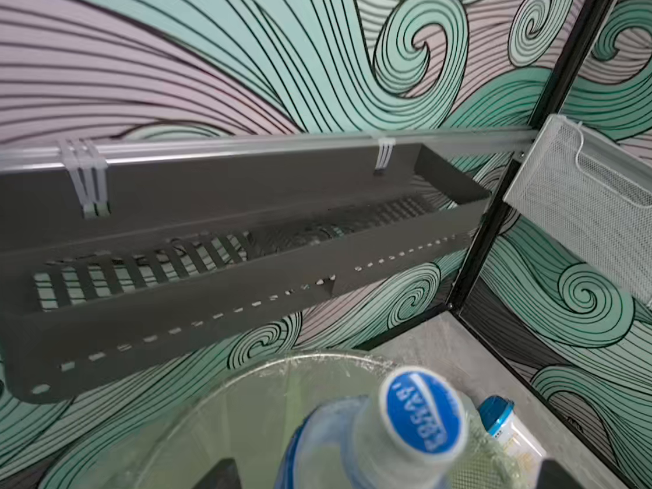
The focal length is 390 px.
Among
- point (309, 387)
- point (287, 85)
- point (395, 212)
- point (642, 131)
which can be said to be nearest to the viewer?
point (309, 387)

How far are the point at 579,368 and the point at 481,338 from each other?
0.190m

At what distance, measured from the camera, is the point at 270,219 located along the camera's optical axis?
39.6 centimetres

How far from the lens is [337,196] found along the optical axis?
1.429 feet

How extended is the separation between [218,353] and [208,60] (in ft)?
1.144

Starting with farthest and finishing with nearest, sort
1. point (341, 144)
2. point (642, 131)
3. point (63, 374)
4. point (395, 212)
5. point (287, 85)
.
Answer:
point (642, 131), point (395, 212), point (341, 144), point (287, 85), point (63, 374)

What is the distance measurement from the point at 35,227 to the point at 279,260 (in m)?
0.164

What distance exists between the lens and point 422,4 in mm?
400

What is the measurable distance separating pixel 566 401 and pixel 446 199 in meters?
0.538

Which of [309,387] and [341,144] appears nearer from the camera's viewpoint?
[309,387]

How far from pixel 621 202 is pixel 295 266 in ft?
1.671

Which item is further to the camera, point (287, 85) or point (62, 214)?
point (287, 85)

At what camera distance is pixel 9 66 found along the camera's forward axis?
0.275 meters

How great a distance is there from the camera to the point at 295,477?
0.326ft

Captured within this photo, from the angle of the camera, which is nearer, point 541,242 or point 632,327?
point 632,327

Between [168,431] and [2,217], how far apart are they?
0.532 ft

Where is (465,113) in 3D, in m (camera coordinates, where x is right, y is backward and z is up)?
(0.202, -0.538, 0.175)

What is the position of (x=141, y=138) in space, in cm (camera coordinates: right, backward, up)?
(-14.1, -33.8, 7.8)

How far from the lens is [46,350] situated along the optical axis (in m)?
0.211

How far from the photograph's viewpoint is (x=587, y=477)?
57.6 cm

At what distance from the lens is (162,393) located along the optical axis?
1.724 feet

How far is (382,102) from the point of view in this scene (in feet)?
1.463

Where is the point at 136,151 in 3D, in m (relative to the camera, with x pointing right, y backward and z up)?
(-0.134, -0.314, 0.063)
